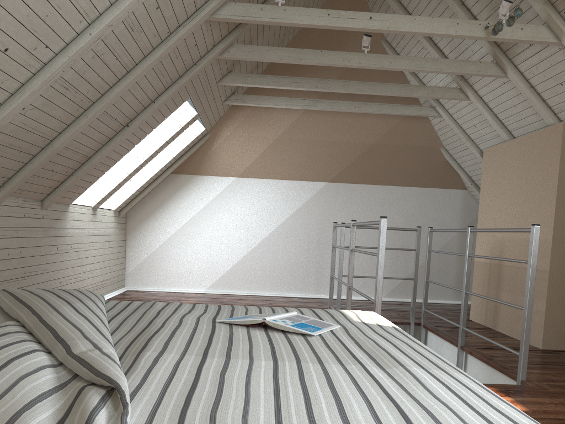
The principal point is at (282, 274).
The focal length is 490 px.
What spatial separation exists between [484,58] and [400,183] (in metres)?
1.99

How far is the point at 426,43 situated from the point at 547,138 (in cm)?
122

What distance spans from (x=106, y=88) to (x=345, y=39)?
8.62 feet

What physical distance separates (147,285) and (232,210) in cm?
126

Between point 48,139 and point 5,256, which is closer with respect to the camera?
point 48,139

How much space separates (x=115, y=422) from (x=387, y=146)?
16.2 feet

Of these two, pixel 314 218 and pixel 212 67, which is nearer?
pixel 212 67

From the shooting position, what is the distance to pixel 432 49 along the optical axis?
12.6ft

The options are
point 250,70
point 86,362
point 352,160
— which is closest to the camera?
point 86,362

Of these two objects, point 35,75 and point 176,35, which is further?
point 176,35

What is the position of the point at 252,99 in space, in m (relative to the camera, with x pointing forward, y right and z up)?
(4.46, -0.28, 1.61)

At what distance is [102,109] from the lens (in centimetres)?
264

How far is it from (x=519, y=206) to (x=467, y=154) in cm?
129

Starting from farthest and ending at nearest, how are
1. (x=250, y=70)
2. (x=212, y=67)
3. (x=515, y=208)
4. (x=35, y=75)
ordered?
(x=250, y=70)
(x=515, y=208)
(x=212, y=67)
(x=35, y=75)

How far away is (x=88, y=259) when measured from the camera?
4150 mm

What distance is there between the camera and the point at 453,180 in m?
5.39

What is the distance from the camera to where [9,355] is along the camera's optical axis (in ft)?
2.59

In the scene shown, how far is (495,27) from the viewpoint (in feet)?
8.35

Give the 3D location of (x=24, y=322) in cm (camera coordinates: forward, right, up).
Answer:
(113, -60, -11)

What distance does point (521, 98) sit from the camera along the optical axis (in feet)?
11.5

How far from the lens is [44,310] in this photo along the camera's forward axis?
1168 millimetres

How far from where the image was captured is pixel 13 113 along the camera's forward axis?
2050 millimetres

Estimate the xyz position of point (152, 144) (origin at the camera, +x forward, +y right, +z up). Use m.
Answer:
(4.16, -1.11, 1.12)
